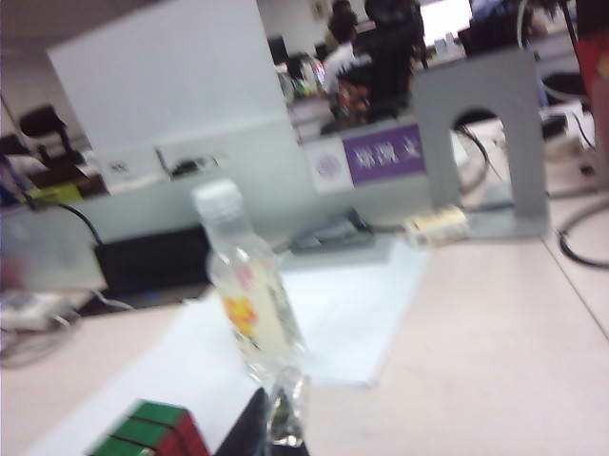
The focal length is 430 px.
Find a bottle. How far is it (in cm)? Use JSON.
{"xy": [242, 265], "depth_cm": 39.1}
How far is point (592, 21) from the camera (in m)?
0.58
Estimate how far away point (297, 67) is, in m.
4.65
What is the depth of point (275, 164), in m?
0.69
